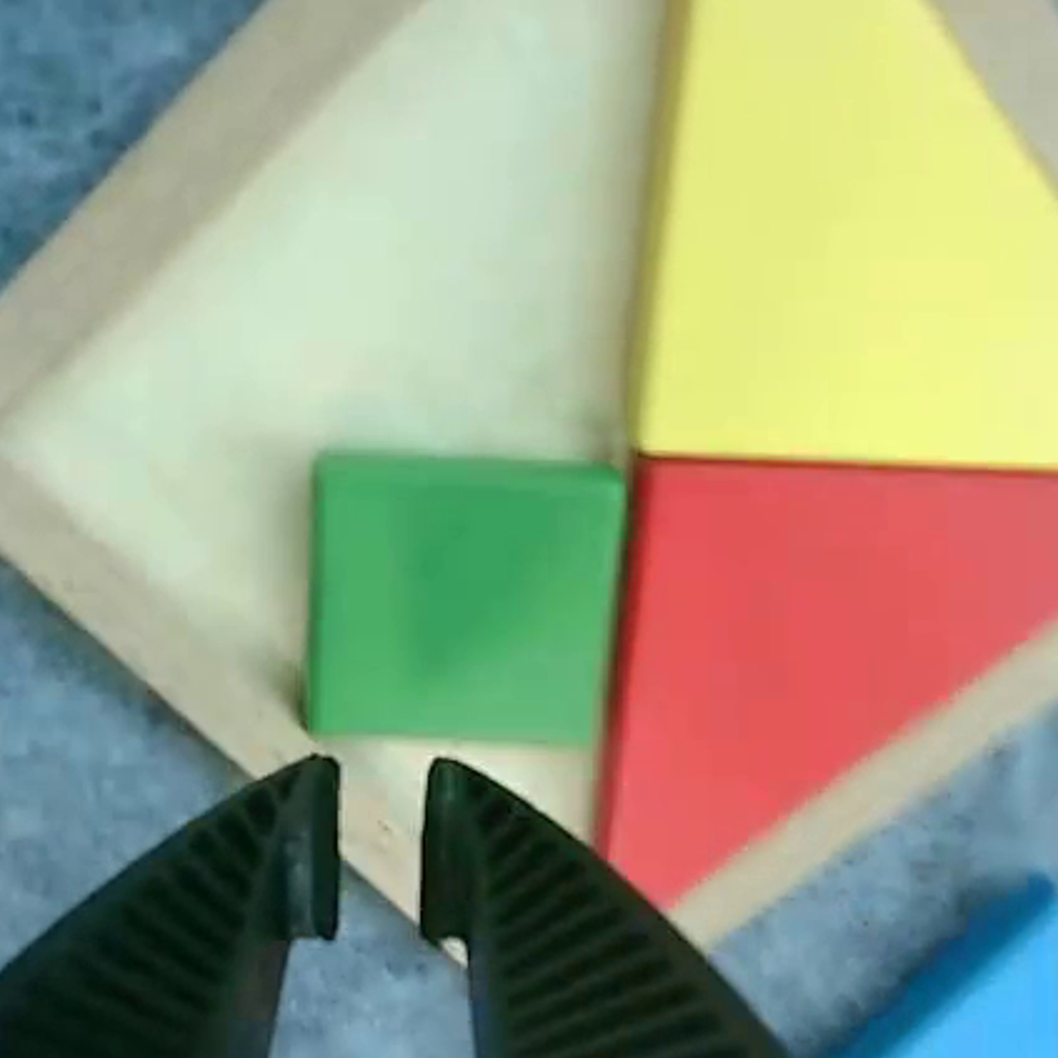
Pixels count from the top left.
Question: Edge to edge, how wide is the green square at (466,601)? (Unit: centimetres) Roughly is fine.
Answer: That'd be about 4 cm.

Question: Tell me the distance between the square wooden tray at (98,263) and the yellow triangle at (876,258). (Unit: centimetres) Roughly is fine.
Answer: It's about 9 cm.

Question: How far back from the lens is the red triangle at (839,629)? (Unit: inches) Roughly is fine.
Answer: 5 in from the camera.

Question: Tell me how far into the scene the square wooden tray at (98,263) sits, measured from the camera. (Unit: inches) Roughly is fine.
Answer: Roughly 5 in from the viewpoint.

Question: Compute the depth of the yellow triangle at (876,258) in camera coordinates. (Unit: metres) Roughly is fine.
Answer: About 0.12 m.

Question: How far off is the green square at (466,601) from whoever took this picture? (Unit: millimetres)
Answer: Roughly 137 mm.

